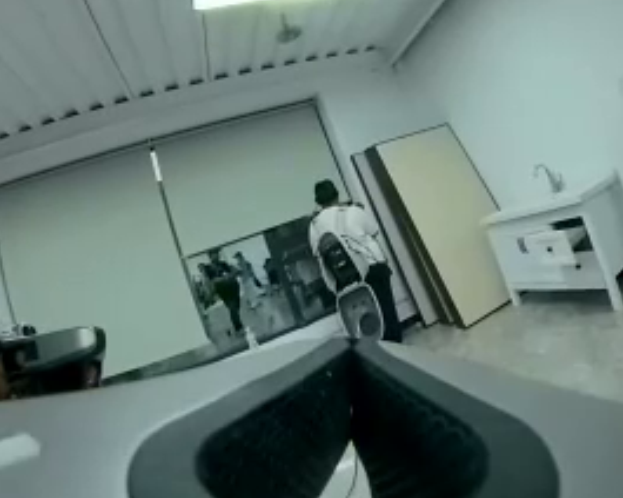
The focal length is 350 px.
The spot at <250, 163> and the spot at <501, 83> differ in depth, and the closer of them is the spot at <501, 83>.
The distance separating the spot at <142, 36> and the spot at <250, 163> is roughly 1.57 m.
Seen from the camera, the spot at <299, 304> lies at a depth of 3.45 m.
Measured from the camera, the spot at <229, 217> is 3.36 m away.
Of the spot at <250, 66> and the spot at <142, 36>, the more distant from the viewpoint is the spot at <250, 66>.
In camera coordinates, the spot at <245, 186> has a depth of 3.41 m.
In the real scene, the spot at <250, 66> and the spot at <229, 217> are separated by 1.45 m, point to point.
